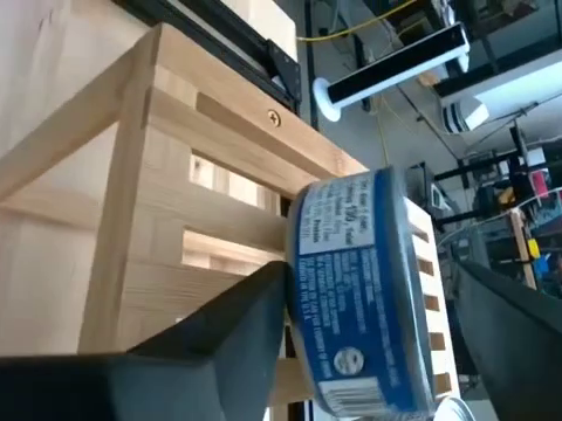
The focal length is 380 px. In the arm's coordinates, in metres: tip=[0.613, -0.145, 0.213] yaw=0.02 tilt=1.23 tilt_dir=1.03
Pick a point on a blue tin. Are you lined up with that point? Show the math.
Blue tin: at (350, 291)
Where the gripper would land if it went straight down: (38, 355)
Offset right in the image ≈ -0.012 m, after correcting for the viewing angle (in raw pixels, the point is right of the landing spot)
Offset up in the image ≈ -0.009 m, after correcting for the viewing angle (in raw pixels, the point is above the landing spot)
Image right, in the arm's axes = (cos(yaw), sin(yaw)) = (cos(0.02), sin(0.02)) = (1.000, 0.020)
Image up, in the arm's axes = (-sin(yaw), cos(yaw)) = (-0.020, 1.000)
Move = offset right × image right + offset up × image up = -0.012 × (1.000, 0.020) + (-0.009) × (-0.020, 1.000) = (-0.012, -0.009) m
New position = tip + move = (0.613, -0.145) + (-0.012, -0.009) = (0.601, -0.154) m
Length of the move = √((-0.012)² + (-0.009)²) = 0.015 m
Lined up (within 0.02 m)? 0.015 < 0.02, so yes
